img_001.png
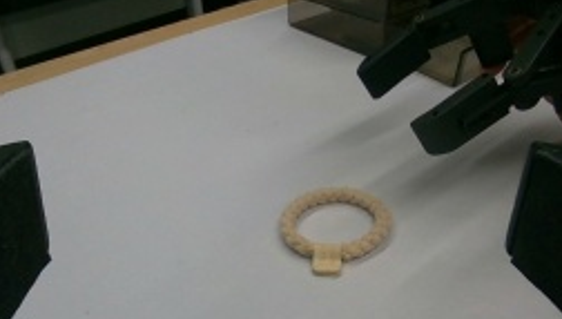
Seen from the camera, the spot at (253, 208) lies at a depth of 28.8 centimeters.
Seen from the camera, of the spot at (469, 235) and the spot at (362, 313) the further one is the spot at (469, 235).
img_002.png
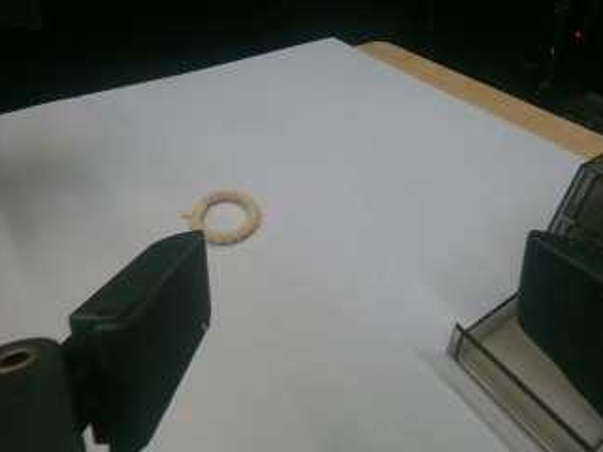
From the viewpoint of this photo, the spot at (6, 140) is 43.6 centimeters away.
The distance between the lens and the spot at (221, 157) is 40.3 centimeters.
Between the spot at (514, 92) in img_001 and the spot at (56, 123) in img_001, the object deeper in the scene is the spot at (56, 123) in img_001.
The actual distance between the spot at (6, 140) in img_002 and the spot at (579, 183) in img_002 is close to 50.9 centimeters.
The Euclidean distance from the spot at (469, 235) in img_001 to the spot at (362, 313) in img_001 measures 8.1 centimeters.
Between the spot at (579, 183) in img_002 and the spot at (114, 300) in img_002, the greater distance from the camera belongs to the spot at (579, 183) in img_002.
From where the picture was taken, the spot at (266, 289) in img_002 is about 27.7 centimeters away.
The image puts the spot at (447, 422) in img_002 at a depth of 20.6 centimeters.
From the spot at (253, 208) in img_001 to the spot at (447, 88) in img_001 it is 20.9 centimeters.
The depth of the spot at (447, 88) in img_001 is 40.5 centimeters.
